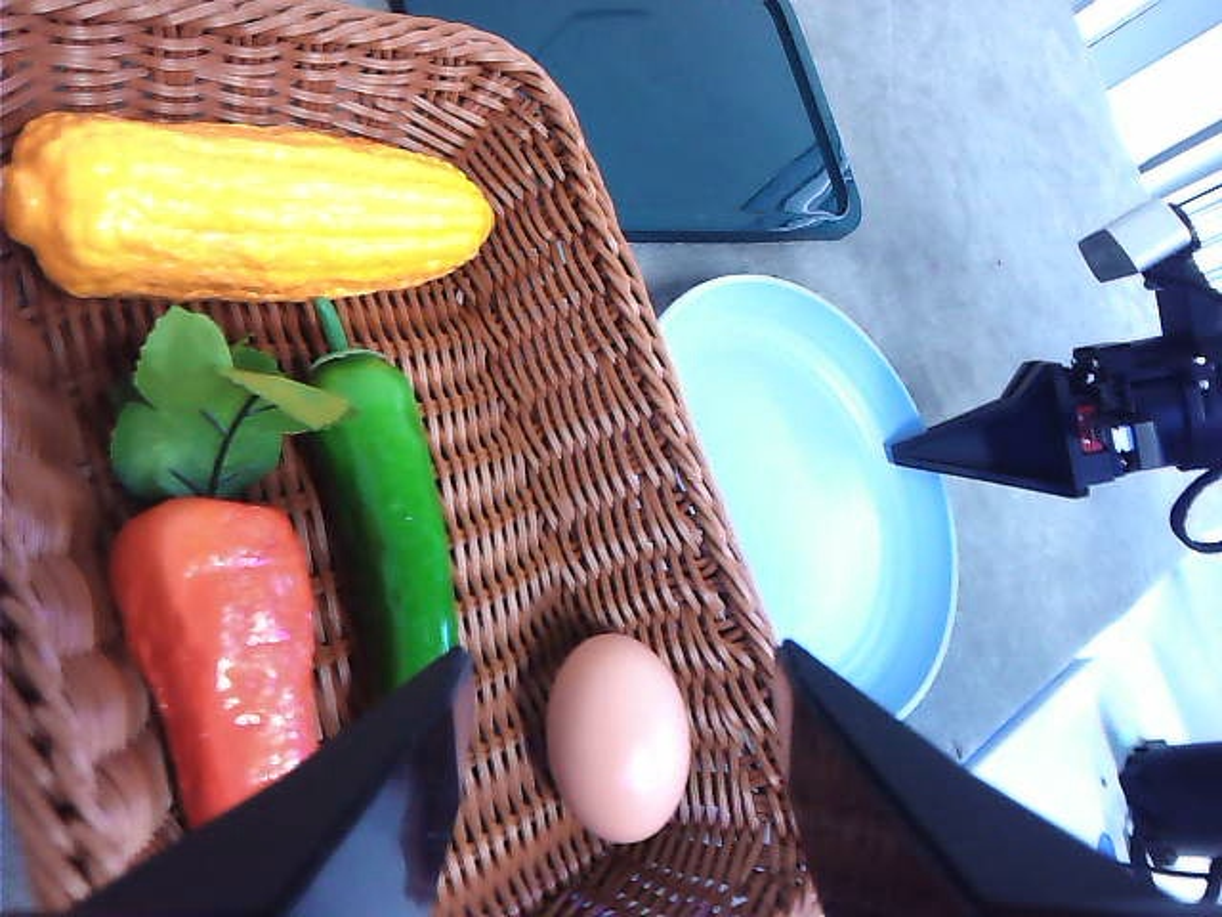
Operator: Test: the egg width greater than 6cm? Return JSON.
Robot: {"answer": false}
Operator: What's the depth to the plate near (795, 400)? Measure in cm. Return JSON.
Robot: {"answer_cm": 42.7}
Operator: Tell me how far into the scene the egg sits, measured from the camera. Measure in cm. Return JSON.
Robot: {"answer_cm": 25.6}
